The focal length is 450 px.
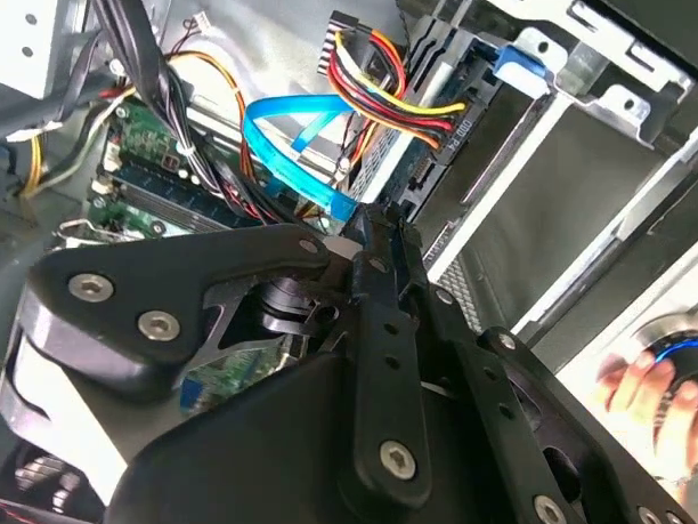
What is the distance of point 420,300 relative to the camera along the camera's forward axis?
0.404ft

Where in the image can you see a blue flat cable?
[274, 160]

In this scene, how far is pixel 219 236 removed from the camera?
0.10 m

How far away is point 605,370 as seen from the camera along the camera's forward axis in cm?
41.3

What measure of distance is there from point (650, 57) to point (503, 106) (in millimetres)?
43

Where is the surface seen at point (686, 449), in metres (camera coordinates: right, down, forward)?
(0.284, 0.158, 0.375)

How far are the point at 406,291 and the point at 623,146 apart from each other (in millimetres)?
136

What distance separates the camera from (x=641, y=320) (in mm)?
391

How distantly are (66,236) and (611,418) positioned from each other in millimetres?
465

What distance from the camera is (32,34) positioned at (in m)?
0.14

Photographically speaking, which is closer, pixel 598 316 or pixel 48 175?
pixel 598 316

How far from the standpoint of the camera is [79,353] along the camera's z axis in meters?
0.06

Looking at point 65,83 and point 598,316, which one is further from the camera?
point 65,83

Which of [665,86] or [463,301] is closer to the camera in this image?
[665,86]

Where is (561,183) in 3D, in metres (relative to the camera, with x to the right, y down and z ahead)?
(0.111, -0.041, 0.235)

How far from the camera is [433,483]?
0.07 m

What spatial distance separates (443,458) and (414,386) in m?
0.01

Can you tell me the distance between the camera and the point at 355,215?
147mm
